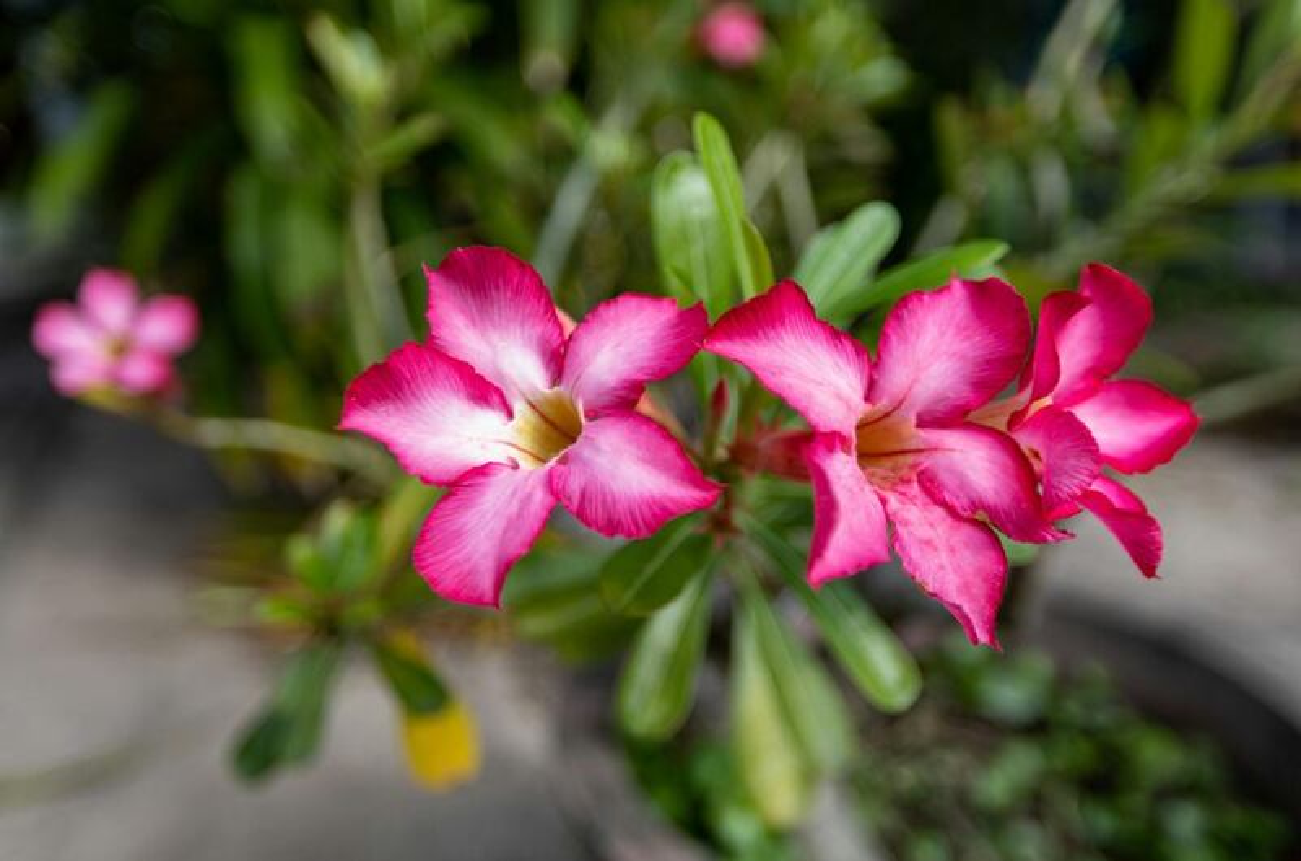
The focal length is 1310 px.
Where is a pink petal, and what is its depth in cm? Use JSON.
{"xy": [430, 412], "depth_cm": 25.5}
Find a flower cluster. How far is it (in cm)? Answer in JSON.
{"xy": [854, 404], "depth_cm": 25.2}
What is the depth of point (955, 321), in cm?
25.3
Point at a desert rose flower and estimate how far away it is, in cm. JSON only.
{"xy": [529, 417], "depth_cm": 26.7}
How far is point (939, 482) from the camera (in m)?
0.25
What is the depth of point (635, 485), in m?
0.25
